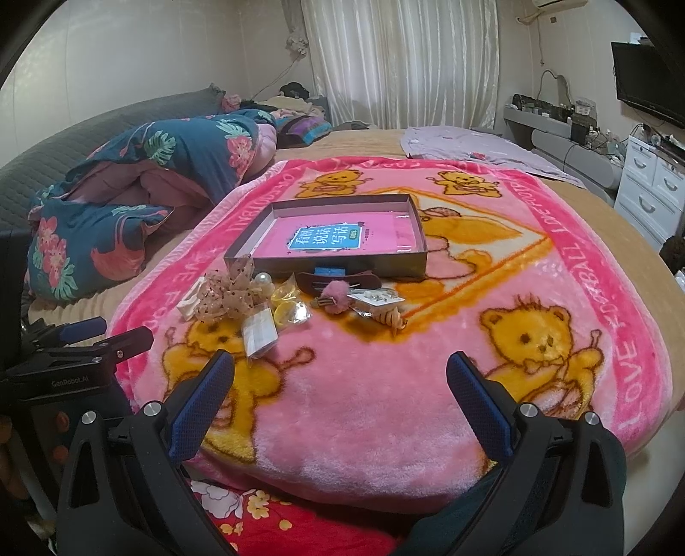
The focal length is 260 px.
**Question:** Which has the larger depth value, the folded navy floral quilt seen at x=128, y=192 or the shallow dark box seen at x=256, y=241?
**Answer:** The folded navy floral quilt is farther.

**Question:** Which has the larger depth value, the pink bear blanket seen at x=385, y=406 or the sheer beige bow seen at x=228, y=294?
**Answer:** The sheer beige bow is farther.

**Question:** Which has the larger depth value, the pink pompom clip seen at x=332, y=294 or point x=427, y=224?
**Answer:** Point x=427, y=224 is farther.

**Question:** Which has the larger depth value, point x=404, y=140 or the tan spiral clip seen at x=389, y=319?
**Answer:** Point x=404, y=140 is farther.

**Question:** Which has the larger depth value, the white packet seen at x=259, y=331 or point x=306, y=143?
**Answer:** Point x=306, y=143 is farther.

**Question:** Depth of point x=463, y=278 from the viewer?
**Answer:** Approximately 34.2cm.

